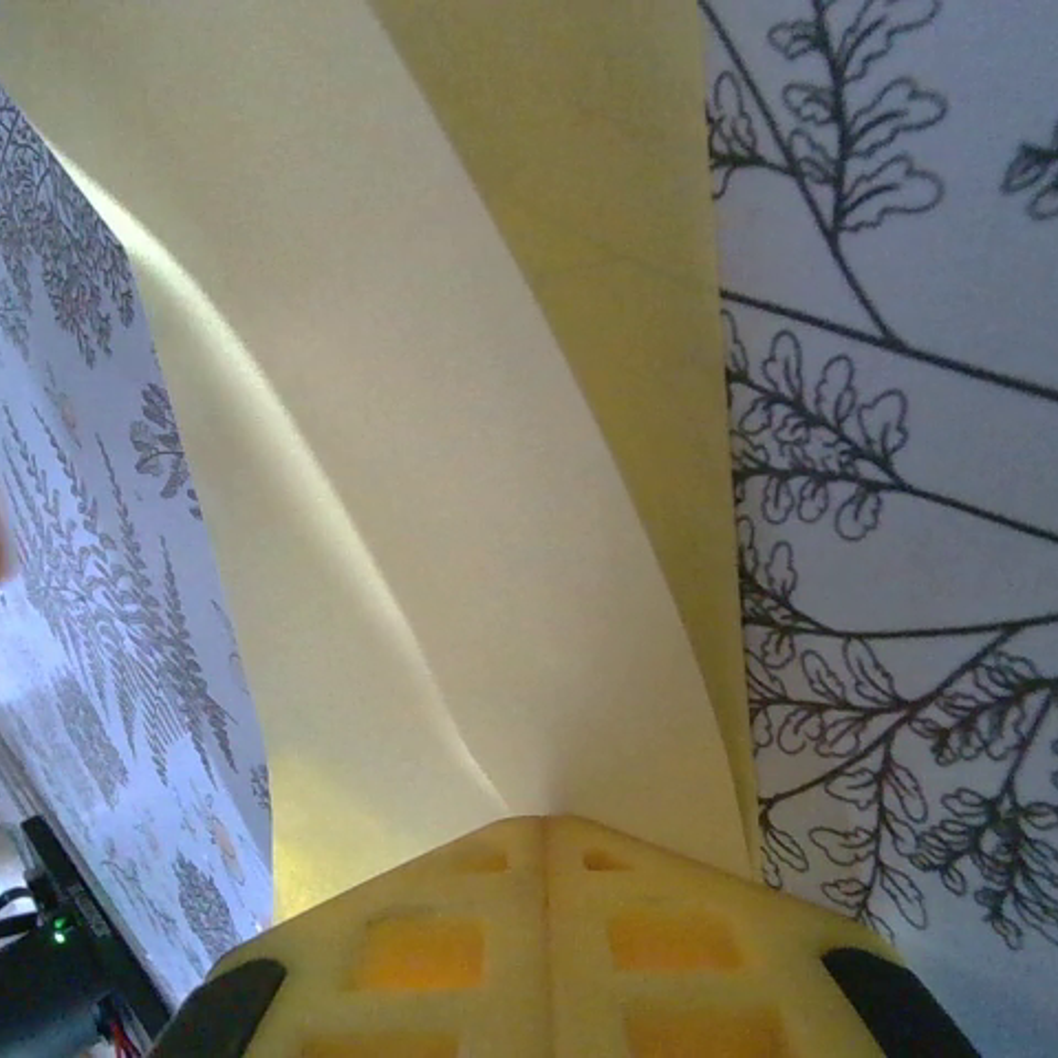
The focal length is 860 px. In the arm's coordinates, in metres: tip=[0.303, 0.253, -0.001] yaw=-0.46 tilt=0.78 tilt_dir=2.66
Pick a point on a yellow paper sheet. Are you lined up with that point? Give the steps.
Yellow paper sheet: at (466, 651)
Spot straight below the gripper: (555, 856)
Error right in the image ~ -0.011 m
Error up in the image ~ 0.022 m
Image right, in the arm's axes = (cos(yaw), sin(yaw)) = (cos(-0.46), sin(-0.46)) = (0.896, -0.444)
Image up, in the arm's axes = (-sin(yaw), cos(yaw)) = (0.444, 0.896)
Move = error right * image right + error up * image up = -0.011 * (0.896, -0.444) + 0.022 * (0.444, 0.896) = (0.000, 0.025) m
New position = tip + move = (0.303, 0.253) + (0.000, 0.025) = (0.303, 0.278) m
Distance to move = sqrt(0.000**2 + 0.025**2) = 0.025 m
Lined up (within 0.02 m)? 0.025 >= 0.02, so no
